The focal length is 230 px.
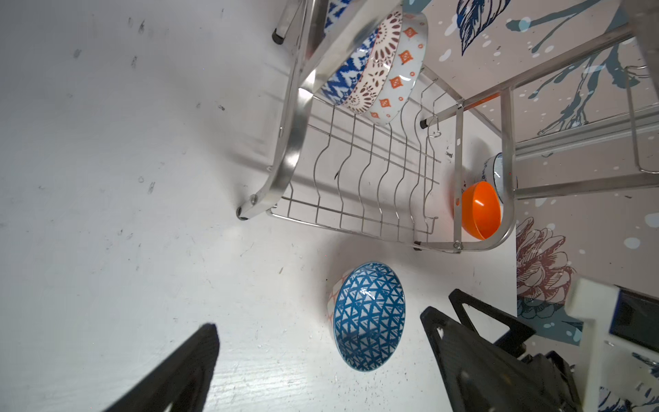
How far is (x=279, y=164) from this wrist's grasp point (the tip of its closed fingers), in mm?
97

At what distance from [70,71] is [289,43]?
0.234 meters

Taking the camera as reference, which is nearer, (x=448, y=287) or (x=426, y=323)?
(x=426, y=323)

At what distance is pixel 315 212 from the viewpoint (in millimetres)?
319

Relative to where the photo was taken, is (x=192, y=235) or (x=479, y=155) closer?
(x=192, y=235)

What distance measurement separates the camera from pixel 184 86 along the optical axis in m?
0.251

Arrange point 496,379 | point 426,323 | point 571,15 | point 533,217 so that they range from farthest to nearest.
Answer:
point 533,217 > point 571,15 > point 426,323 > point 496,379

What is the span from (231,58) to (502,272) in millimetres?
722

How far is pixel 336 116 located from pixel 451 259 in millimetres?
358

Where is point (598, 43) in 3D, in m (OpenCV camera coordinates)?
(0.308, -0.168, 0.264)

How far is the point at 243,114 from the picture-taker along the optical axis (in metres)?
0.282

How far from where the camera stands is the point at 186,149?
0.246m

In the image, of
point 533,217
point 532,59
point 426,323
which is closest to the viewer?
point 426,323

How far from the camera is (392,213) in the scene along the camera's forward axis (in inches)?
15.65

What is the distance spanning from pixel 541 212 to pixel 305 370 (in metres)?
0.772

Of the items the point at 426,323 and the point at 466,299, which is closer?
the point at 426,323

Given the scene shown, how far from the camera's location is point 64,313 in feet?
0.617

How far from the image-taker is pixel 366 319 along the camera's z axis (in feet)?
1.008

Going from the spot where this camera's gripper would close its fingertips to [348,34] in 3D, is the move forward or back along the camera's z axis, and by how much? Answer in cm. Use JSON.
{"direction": "forward", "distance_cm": 2.9}

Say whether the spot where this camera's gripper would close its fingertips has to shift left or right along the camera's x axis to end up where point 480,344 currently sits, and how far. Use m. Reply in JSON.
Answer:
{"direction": "right", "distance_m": 0.053}

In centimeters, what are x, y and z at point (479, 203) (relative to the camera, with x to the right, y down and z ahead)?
(31.8, 0.5, 48.7)

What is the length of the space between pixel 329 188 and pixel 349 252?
94 mm

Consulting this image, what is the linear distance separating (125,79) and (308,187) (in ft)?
0.703

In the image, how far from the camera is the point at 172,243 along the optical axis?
231 millimetres

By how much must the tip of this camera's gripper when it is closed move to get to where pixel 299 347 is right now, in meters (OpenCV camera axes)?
(-0.036, 0.120, 0.195)

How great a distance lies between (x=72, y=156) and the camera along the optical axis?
0.200 metres

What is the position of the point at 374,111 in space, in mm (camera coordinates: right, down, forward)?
(53, -97, 269)
